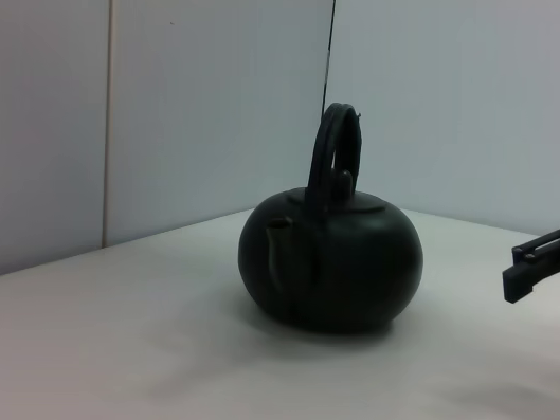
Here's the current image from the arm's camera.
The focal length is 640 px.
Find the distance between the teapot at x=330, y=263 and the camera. 41.7 centimeters
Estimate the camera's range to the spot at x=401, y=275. 43.5 centimeters
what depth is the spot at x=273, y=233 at 37.6 centimeters
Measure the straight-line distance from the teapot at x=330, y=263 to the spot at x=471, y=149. 46.5 centimeters
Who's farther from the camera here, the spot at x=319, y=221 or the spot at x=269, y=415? the spot at x=319, y=221
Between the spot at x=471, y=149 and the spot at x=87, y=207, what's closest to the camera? the spot at x=87, y=207
